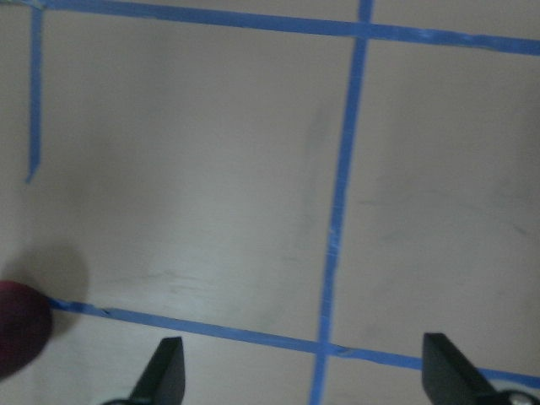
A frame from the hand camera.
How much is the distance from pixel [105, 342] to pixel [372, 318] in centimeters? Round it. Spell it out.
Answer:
twenty-two centimetres
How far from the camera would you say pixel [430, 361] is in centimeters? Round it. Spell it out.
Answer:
fourteen centimetres
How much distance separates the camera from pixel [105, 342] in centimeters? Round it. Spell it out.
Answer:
thirty-three centimetres
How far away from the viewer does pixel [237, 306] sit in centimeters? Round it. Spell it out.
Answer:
thirty-one centimetres
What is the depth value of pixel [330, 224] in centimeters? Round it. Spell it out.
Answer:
twenty-nine centimetres
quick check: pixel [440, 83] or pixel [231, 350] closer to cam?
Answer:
pixel [440, 83]
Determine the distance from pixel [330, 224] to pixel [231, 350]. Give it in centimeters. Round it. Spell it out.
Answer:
thirteen centimetres
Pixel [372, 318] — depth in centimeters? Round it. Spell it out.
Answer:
thirty centimetres
